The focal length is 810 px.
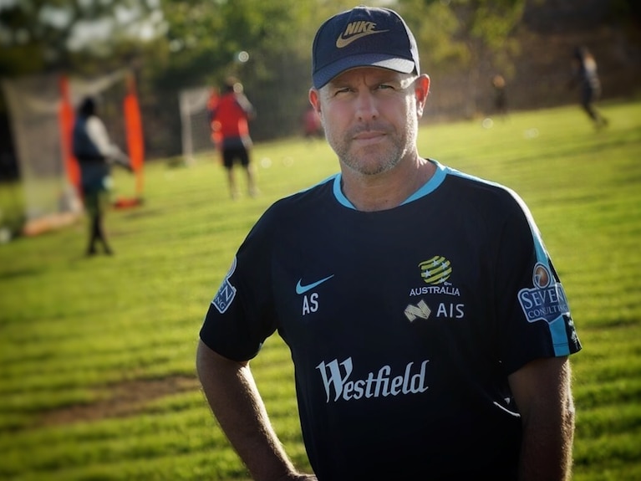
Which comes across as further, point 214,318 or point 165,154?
point 165,154

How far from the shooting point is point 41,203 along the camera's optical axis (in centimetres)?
2081

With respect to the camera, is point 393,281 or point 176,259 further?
point 176,259

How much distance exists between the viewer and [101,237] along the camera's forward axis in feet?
43.1

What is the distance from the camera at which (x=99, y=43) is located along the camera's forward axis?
4864 centimetres

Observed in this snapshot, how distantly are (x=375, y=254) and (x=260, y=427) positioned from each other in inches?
29.5

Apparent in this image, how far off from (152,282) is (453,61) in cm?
490

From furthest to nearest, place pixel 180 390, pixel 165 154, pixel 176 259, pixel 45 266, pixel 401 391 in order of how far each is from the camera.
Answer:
pixel 165 154 → pixel 45 266 → pixel 176 259 → pixel 180 390 → pixel 401 391

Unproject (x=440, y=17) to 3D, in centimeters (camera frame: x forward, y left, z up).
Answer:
(869, -129, 240)

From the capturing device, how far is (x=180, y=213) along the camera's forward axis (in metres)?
15.9

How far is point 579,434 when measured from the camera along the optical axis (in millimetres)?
4883

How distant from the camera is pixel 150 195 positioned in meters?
21.9

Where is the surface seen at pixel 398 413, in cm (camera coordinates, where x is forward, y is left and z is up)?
(238, -23, -51)

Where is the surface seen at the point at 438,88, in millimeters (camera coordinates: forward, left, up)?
(11274, -1643, 2121)

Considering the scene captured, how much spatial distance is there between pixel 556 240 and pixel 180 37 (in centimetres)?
503

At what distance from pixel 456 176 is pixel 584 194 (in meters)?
10.0

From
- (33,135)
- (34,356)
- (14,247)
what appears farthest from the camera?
(33,135)

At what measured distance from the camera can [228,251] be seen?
10801mm

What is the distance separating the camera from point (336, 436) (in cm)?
246

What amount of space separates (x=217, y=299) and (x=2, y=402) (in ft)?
17.0

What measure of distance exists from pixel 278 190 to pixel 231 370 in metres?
13.2

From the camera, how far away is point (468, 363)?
7.75 ft

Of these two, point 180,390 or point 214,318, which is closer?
point 214,318
